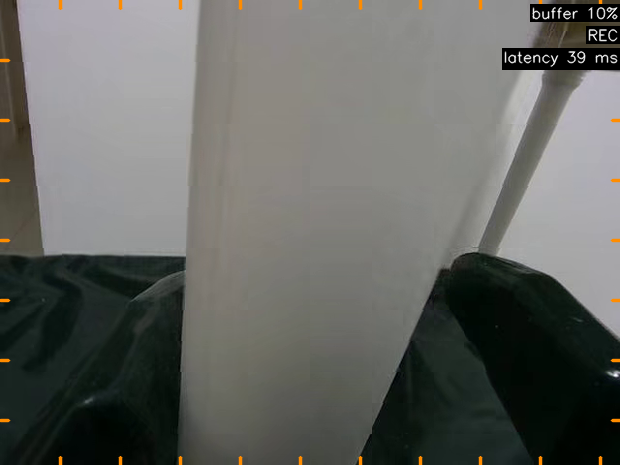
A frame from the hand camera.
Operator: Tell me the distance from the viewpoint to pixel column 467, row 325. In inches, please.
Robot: 3.4
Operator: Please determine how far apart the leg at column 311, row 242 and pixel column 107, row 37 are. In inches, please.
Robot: 18.5
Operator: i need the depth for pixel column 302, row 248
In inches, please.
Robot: 2.2
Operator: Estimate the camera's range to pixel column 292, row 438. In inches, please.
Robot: 2.6
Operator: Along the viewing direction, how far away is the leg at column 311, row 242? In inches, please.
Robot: 2.2
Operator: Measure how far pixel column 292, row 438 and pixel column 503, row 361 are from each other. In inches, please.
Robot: 1.7
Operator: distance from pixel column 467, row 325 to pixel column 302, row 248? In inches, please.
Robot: 2.0
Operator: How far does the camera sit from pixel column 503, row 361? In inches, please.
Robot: 2.9
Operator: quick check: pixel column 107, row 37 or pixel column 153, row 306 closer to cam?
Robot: pixel column 153, row 306
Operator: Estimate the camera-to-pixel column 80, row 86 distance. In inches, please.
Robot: 16.9
